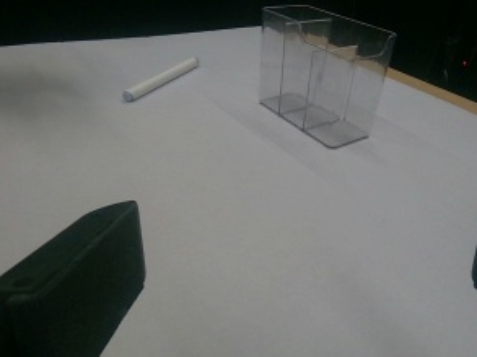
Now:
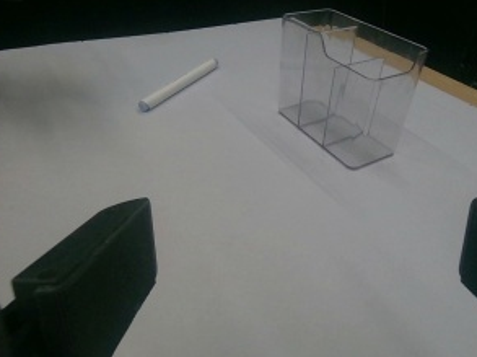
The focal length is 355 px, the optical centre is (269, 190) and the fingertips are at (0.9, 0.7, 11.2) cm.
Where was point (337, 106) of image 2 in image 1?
[315, 95]
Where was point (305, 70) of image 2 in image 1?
[284, 60]
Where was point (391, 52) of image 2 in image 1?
[362, 41]
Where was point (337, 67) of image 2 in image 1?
[315, 52]
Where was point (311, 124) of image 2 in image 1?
[291, 112]
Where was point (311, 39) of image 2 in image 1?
[289, 29]
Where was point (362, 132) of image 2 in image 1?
[338, 119]
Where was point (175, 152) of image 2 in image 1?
[161, 136]
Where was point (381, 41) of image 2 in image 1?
[353, 31]
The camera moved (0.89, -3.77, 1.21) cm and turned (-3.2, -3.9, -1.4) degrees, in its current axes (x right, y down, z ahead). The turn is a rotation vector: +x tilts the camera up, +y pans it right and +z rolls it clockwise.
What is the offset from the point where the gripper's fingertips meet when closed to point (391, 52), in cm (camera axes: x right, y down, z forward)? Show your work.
Same point in image 1: (362, 41)
Lens distortion: small
Corrected for the turn = (362, 41) rotated by (3.2, 3.9, 1.4) degrees = (395, 16)
Parallax in y = 16 − 52 = -36 px
Pixels from centre = 16 − 190 = -174 px
Depth = (focal length × move down − pixels from centre × move ahead) / parallax = (355 × (-3.77) − (-174) × 1.21) / (-36) = (-1338.35 − (-210.54)) / (-36) = -1127.81 / (-36) = 31.3 cm
Right of the camera = (x − centre x) × depth / focal length = (391 − 269) × 31.3 / 355 = 10.8 cm
Down from the camera = (y − centre y) × depth / focal length = (52 − 190) × 31.3 / 355 = -12.2 cm
Offset = (right, down, depth) − fingertips = (10.8, -12.2, 31.3) − (0.9, 0.7, 11.2) = (9.9, -12.9, 20.1) cm
Between the fingers? no
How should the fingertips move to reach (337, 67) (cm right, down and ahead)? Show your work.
Same point in image 1: (315, 52)
Lens distortion: small
Corrected for the turn = (315, 52) rotated by (3.2, 3.9, 1.4) degrees = (345, 28)
Parallax in y = 28 − 67 = -39 px
Pixels from centre = 28 − 190 = -162 px
Depth = (focal length × move down − pixels from centre × move ahead) / parallax = (355 × (-3.77) − (-162) × 1.21) / (-39) = (-1338.35 − (-196.02)) / (-39) = -1142.33 / (-39) = 29.3 cm
Right of the camera = (x − centre x) × depth / focal length = (337 − 269) × 29.3 / 355 = 5.6 cm
Down from the camera = (y − centre y) × depth / focal length = (67 − 190) × 29.3 / 355 = -10.2 cm
Offset = (right, down, depth) − fingertips = (5.6, -10.2, 29.3) − (0.9, 0.7, 11.2) = (4.7, -10.9, 18.1) cm
Between the fingers? no
